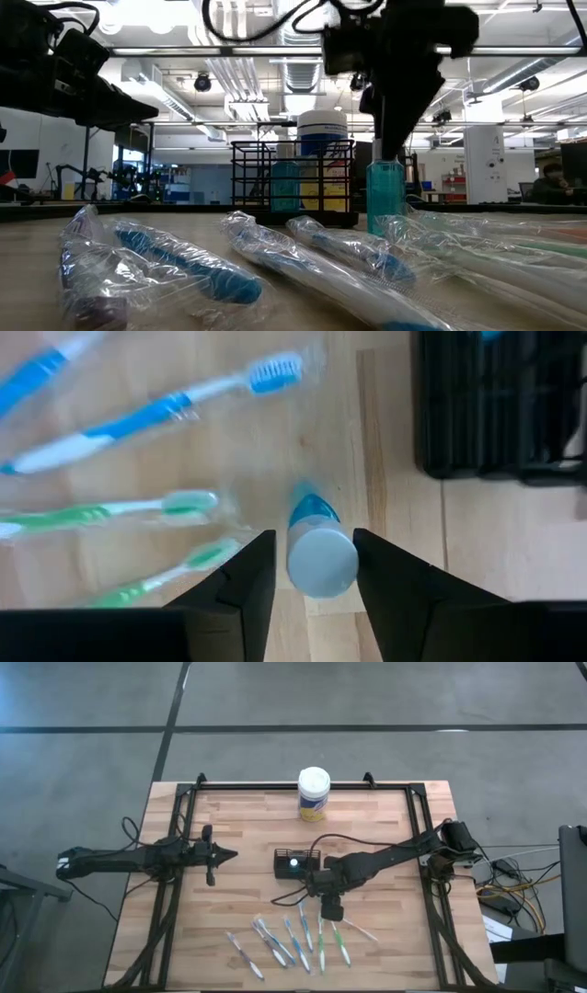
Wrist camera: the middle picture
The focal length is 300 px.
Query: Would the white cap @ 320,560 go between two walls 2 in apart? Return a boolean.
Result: True
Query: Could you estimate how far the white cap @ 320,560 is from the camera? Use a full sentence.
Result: The white cap @ 320,560 appears at a camera distance of 8.8 cm.
